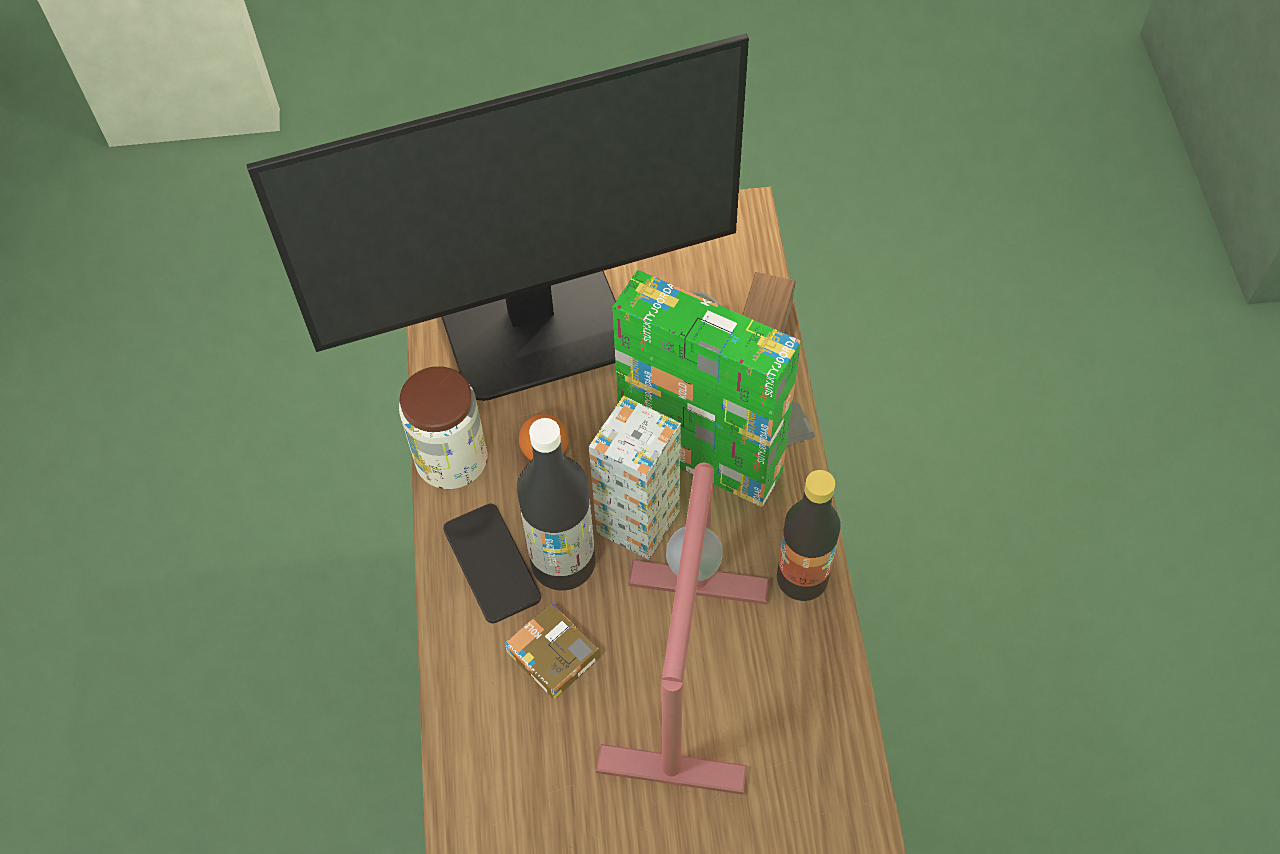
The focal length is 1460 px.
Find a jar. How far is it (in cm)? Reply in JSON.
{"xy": [443, 427], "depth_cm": 163.5}
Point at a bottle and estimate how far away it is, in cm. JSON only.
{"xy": [809, 540], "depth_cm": 155.0}
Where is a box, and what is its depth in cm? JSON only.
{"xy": [709, 381], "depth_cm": 156.5}
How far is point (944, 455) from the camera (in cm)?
255.4
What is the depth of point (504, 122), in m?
1.533
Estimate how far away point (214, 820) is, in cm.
224.8
